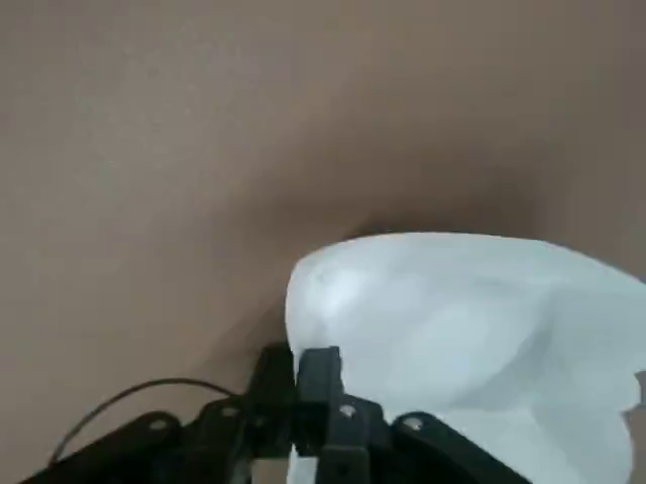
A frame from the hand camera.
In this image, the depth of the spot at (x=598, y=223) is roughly 17.4 cm.
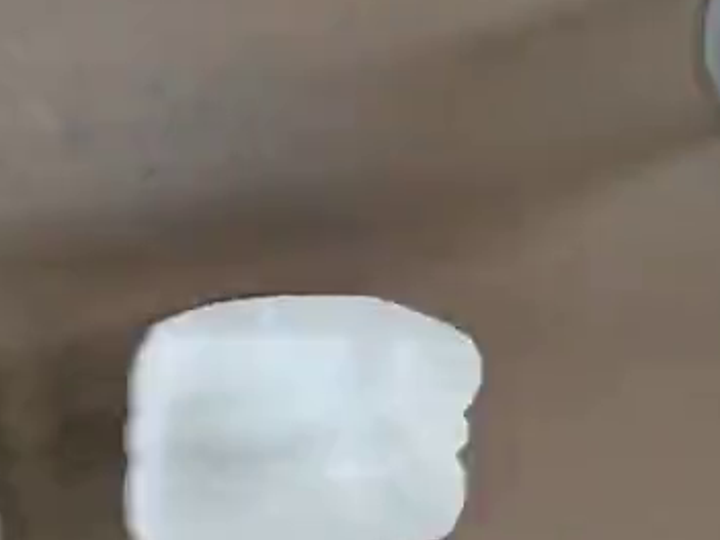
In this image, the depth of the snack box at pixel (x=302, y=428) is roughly 33.4 cm.
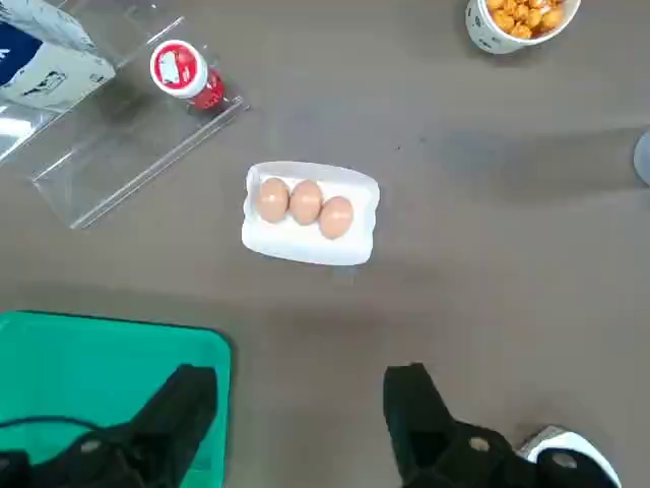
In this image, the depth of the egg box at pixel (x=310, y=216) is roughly 51.0 cm.
